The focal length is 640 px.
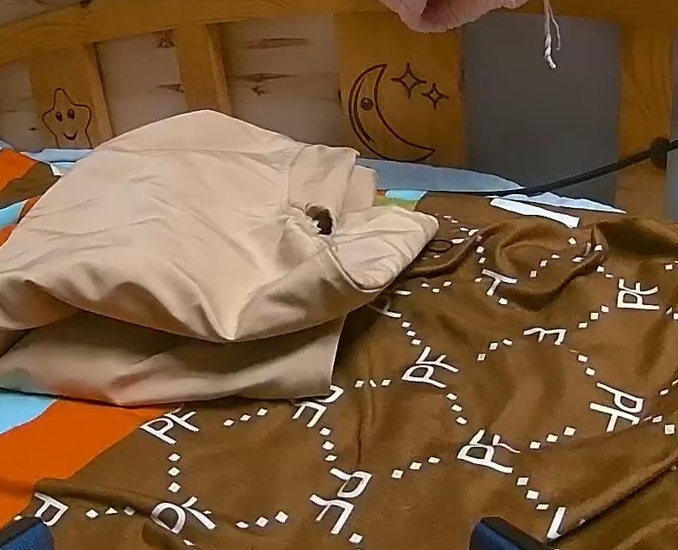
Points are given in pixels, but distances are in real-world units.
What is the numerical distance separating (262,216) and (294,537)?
224mm

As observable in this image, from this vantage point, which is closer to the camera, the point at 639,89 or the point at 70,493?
the point at 70,493

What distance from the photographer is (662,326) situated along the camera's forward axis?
1.034 feet

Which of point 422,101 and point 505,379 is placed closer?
point 505,379

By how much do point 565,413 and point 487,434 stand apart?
0.039 metres

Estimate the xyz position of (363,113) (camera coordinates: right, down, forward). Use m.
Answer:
(0.025, -0.153, 0.592)

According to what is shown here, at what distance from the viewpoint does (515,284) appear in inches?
14.76

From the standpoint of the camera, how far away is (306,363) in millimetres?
313

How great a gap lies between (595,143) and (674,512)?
37.9cm

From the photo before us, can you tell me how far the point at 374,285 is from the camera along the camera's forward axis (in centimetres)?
32.1

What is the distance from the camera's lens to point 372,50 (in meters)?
0.560

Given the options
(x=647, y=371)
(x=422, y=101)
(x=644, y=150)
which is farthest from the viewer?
(x=422, y=101)

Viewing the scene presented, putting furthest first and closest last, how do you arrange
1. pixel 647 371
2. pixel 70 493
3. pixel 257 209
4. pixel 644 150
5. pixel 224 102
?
pixel 224 102
pixel 644 150
pixel 257 209
pixel 647 371
pixel 70 493

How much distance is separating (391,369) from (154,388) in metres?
0.127

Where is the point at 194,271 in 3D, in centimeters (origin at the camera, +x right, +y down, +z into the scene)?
(-7.5, -0.3, 32.8)

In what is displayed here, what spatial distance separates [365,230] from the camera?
15.39 inches

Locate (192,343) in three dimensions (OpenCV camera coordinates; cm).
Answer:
(-7.8, 3.6, 33.4)

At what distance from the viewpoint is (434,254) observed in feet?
1.348

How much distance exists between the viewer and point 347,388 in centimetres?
32.5

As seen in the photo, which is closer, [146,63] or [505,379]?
[505,379]

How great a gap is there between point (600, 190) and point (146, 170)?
1.212 feet

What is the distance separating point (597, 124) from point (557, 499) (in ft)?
1.250

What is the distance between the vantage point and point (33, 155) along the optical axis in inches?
29.96
